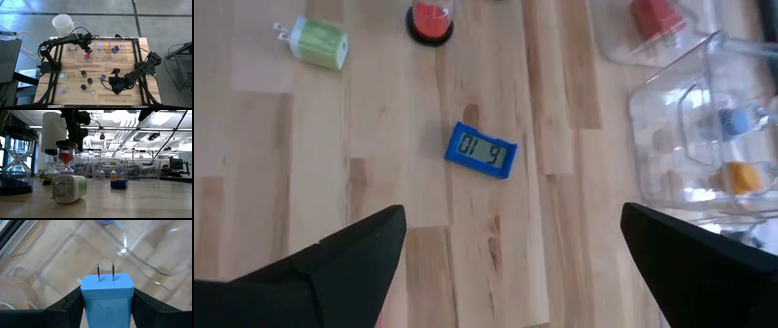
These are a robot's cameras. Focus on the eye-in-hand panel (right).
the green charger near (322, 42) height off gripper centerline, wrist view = up by 6.5 cm
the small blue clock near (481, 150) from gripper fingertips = 17.3 cm
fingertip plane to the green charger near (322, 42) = 15.8 cm
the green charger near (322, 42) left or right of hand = left
